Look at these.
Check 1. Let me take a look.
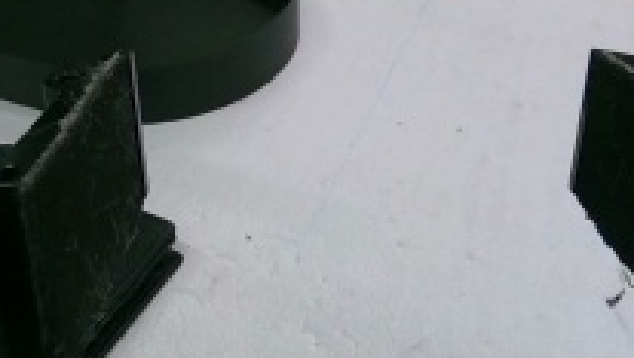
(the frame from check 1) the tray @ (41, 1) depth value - 38 cm
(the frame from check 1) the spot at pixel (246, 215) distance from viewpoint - 25 cm
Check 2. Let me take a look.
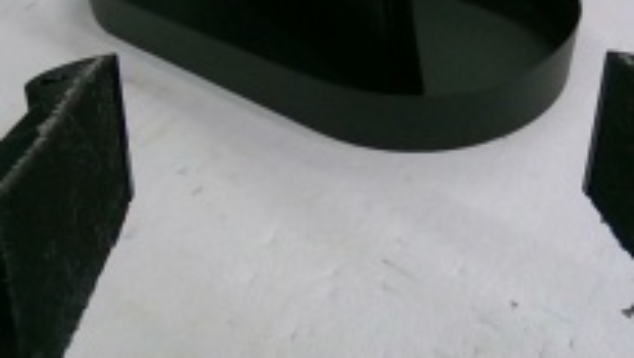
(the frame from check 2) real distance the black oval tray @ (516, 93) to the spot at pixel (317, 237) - 10 cm
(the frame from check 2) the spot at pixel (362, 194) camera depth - 27 cm
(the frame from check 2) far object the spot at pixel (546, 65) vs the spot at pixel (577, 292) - The spot at pixel (546, 65)
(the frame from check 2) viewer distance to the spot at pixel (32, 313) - 8 cm
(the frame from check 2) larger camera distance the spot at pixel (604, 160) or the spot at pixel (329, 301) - The spot at pixel (329, 301)
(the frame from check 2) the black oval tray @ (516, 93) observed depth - 27 cm
